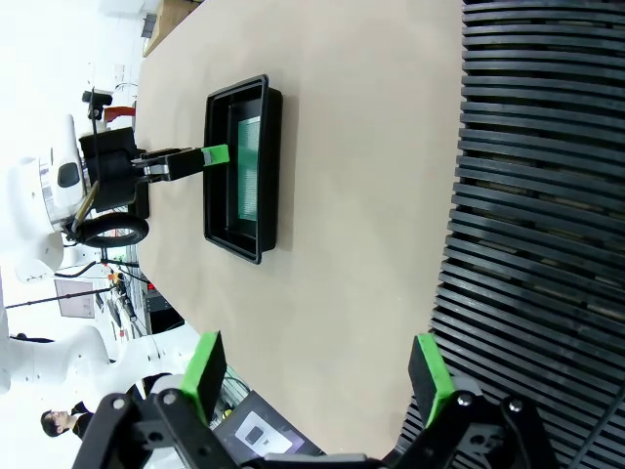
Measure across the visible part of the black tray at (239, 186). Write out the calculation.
Physical size ≈ 18.8 cm
Opposite edges: (237, 254), (244, 81)
Apparent size = sqrt((244 - 237)^2 + (254 - 81)^2) = 173 px
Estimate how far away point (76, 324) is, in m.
2.616
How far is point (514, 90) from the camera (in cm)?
15.4
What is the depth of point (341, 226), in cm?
30.0
